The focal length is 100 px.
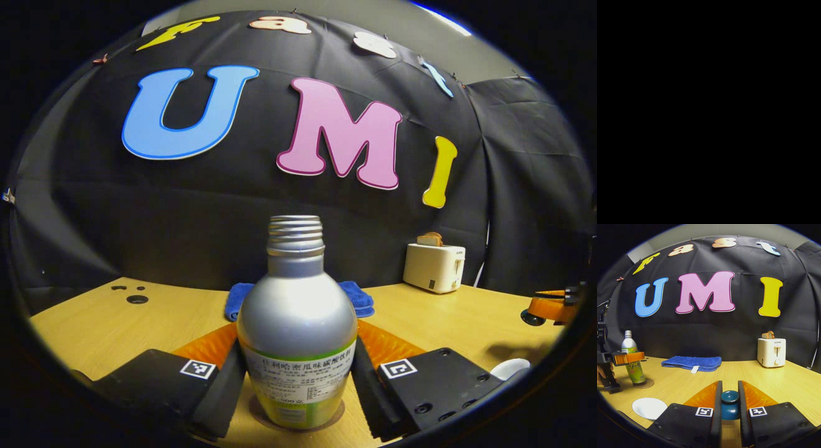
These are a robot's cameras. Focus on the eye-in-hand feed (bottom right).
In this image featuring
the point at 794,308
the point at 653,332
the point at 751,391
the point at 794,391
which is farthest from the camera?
the point at 653,332

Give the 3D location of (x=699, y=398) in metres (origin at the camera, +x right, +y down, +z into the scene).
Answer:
(-0.015, 0.078, 0.092)

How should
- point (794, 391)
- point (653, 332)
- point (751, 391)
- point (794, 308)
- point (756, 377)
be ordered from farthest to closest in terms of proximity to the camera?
point (653, 332) > point (794, 308) > point (756, 377) > point (794, 391) > point (751, 391)

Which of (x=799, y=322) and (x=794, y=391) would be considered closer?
(x=794, y=391)

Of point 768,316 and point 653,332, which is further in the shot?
point 653,332

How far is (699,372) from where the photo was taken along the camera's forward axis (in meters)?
0.479

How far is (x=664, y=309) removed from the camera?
615 mm

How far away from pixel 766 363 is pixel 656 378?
0.541 metres

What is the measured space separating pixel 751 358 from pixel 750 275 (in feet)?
2.122

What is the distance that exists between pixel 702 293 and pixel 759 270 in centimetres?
41.9

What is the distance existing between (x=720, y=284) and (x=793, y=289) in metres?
0.492

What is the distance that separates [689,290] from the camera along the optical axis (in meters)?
0.568

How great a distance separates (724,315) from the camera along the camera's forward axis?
23.25 inches

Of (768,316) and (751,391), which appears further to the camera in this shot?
(768,316)

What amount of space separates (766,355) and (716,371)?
0.892 ft

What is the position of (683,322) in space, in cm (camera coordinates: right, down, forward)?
(-16.7, -9.9, 63.0)

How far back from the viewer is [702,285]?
55.1 cm

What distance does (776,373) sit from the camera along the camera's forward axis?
0.337 m

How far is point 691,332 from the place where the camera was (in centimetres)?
64.2

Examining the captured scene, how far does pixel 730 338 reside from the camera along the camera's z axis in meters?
0.621

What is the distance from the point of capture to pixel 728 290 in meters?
0.542

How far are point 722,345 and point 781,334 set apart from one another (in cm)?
40.3

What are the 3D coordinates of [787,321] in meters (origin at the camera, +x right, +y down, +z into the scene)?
(0.481, -0.111, 0.478)
